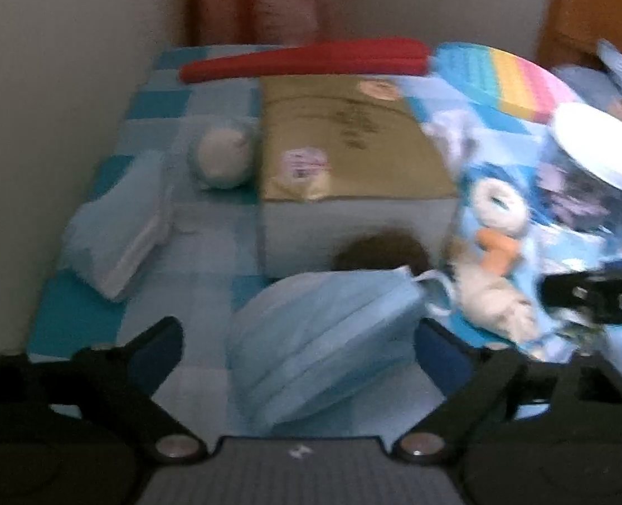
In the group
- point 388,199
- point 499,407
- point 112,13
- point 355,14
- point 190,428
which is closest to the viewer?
point 499,407

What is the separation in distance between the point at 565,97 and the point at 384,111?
0.37m

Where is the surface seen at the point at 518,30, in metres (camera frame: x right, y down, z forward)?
(0.656, -0.677, 1.042)

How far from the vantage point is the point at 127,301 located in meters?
0.20

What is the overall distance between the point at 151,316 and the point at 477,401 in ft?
0.55

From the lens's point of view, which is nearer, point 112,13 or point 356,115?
point 356,115

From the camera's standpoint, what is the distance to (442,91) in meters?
0.41

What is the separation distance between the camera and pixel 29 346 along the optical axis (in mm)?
175

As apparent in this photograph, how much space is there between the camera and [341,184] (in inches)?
7.18

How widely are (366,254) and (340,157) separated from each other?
0.05 metres

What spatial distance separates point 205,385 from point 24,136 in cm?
15.7

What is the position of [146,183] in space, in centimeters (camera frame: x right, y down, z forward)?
(-9.1, -3.8, 21.6)

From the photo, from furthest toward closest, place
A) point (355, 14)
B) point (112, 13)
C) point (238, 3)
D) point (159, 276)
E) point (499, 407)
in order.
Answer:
point (355, 14), point (238, 3), point (112, 13), point (159, 276), point (499, 407)

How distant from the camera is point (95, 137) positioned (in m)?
0.27

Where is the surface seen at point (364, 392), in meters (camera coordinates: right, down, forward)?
(0.024, 0.063, 0.179)

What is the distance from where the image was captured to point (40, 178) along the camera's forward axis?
0.20 metres

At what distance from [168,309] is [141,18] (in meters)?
0.31

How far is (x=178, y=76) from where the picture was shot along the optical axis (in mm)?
377

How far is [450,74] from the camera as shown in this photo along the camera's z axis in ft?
1.38

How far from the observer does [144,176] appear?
0.22 metres

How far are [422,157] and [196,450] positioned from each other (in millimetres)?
179

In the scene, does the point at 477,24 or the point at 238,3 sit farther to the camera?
the point at 477,24

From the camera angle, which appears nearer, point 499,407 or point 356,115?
point 499,407
